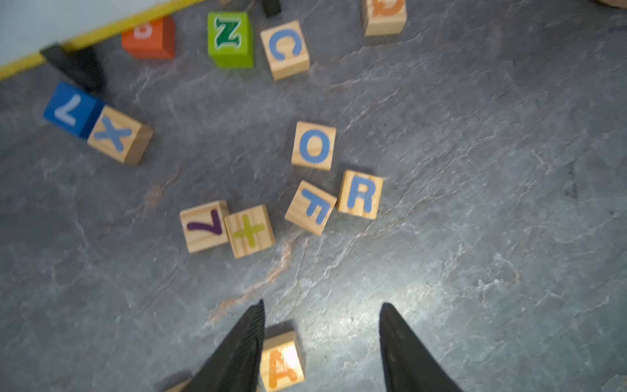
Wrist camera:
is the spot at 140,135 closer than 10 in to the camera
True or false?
True
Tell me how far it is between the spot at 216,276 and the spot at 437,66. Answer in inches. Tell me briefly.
Roughly 9.4 in.
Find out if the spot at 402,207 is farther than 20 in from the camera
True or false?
False
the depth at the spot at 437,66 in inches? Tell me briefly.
7.1 in from the camera.
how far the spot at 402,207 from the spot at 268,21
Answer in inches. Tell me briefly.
Roughly 7.0 in in a straight line.
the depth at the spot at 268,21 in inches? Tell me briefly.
Depth: 7.0 in.
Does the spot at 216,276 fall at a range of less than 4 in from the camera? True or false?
False
